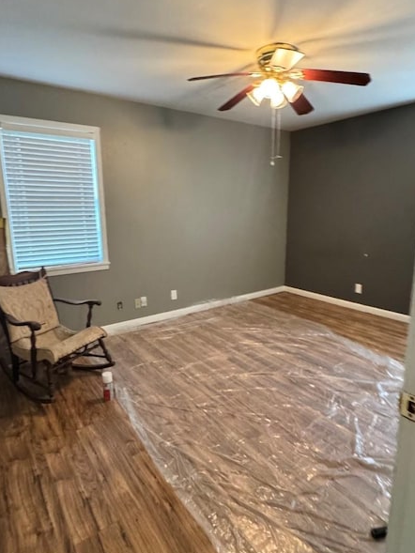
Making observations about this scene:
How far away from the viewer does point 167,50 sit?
2341 millimetres

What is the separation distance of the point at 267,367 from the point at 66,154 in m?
2.84

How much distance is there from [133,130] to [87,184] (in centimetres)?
80

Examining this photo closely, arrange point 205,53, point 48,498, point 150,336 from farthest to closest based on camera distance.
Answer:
point 150,336, point 205,53, point 48,498

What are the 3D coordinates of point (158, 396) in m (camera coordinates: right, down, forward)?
(-0.37, 0.91, 2.51)

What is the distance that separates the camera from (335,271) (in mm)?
4728

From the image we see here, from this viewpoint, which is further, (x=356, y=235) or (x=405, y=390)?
(x=356, y=235)

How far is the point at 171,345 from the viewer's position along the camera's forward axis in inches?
133

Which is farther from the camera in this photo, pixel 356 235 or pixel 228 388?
pixel 356 235

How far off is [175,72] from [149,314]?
8.51 ft

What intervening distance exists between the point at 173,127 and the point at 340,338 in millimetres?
3078

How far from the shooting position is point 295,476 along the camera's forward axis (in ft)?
5.79

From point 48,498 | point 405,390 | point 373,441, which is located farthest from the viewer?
point 373,441

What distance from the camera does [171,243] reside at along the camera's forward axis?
4110 millimetres

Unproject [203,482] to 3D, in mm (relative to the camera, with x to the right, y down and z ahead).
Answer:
(-22, 1072, 1734)

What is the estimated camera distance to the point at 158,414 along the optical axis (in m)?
2.29

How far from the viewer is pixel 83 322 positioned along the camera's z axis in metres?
3.60

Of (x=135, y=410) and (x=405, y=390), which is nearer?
(x=405, y=390)

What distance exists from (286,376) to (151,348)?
1.35 m

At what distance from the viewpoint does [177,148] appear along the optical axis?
155 inches

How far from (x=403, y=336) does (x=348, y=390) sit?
1.43 m

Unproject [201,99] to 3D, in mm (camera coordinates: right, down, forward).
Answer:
(-65, -1907, 3481)

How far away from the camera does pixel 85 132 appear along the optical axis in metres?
3.31
